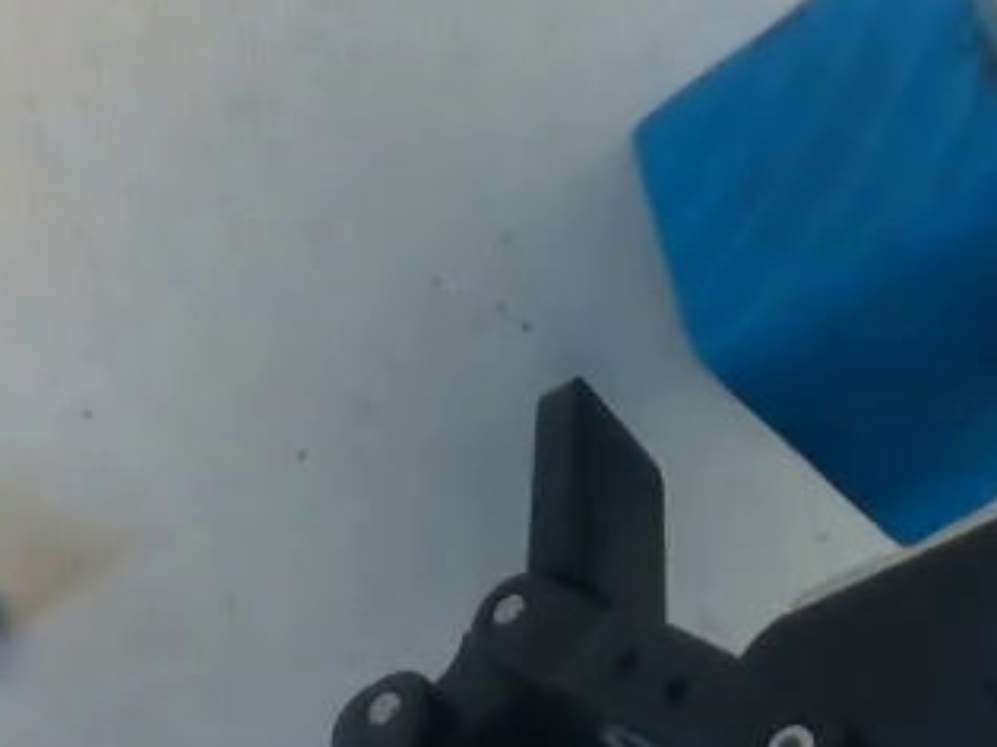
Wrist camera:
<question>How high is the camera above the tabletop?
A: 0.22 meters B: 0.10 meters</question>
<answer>A</answer>
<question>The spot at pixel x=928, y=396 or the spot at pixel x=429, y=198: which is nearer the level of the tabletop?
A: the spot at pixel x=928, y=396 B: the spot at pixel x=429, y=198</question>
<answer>B</answer>
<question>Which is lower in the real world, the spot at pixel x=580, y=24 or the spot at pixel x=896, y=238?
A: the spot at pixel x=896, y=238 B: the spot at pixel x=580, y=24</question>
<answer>B</answer>
